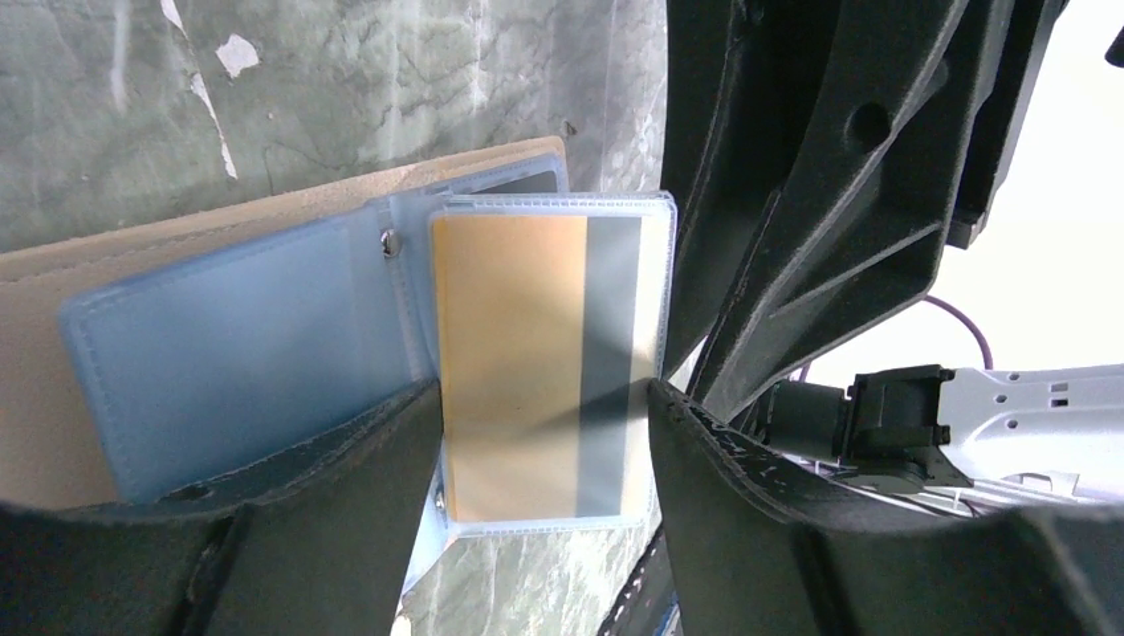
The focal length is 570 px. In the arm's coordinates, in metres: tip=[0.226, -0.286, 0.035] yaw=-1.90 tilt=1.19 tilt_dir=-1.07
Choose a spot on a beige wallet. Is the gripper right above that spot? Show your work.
Beige wallet: pixel (52, 457)
Going straight down, the gripper lands at: (537, 388)
Error right in the image ≈ -0.090 m
Error up in the image ≈ 0.005 m, after correcting for the viewing angle (in raw pixels, the point is below the landing spot)
Image right, in the arm's axes = (cos(yaw), sin(yaw)) = (cos(-1.90), sin(-1.90)) = (-0.323, -0.946)
Image up, in the arm's axes = (-sin(yaw), cos(yaw)) = (0.946, -0.323)
Move = error right × image right + error up × image up = -0.090 × (-0.323, -0.946) + 0.005 × (0.946, -0.323) = (0.034, 0.084) m
New position = tip + move = (0.226, -0.286) + (0.034, 0.084) = (0.260, -0.202) m
Length of the move = √(0.034² + 0.084²) = 0.091 m
Lined up (within 0.02 m)? 0.091 ≥ 0.02, so no
